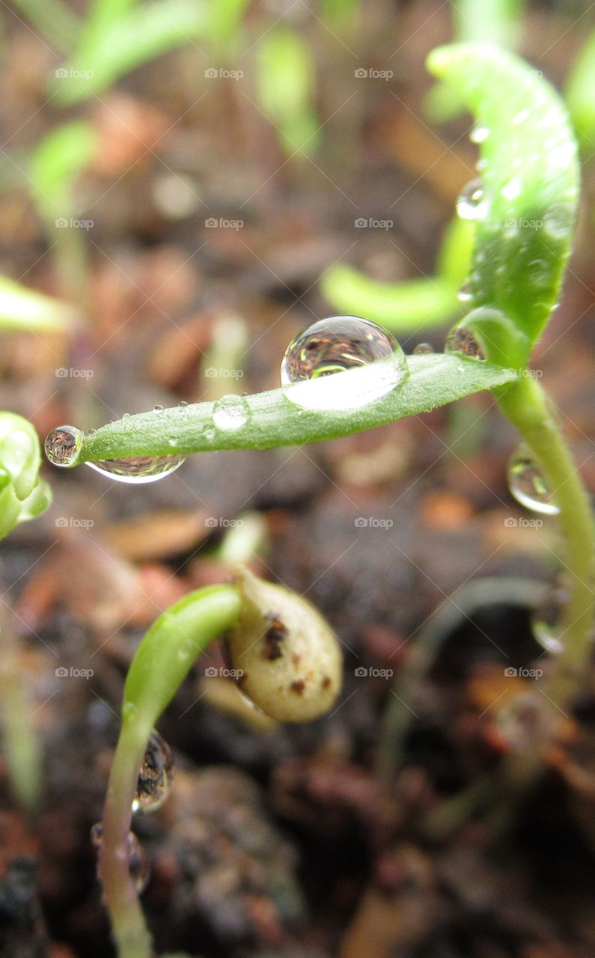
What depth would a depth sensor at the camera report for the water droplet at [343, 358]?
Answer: The water droplet at [343, 358] sits 2.8 centimeters from the camera.
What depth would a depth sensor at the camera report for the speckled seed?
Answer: The speckled seed sits 2.8 centimeters from the camera.
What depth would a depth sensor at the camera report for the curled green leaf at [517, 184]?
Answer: The curled green leaf at [517, 184] sits 2.7 centimeters from the camera.
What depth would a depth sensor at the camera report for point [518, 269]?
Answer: Point [518, 269] sits 2.7 centimeters from the camera.
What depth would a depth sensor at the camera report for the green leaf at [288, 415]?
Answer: The green leaf at [288, 415] sits 2.4 centimeters from the camera.
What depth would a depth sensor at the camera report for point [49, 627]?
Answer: Point [49, 627] sits 4.2 centimeters from the camera.
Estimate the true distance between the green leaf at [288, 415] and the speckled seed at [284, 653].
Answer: A straight line from the green leaf at [288, 415] to the speckled seed at [284, 653] would be 0.8 centimeters long.
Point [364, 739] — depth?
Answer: The camera is separated from point [364, 739] by 4.0 centimeters.
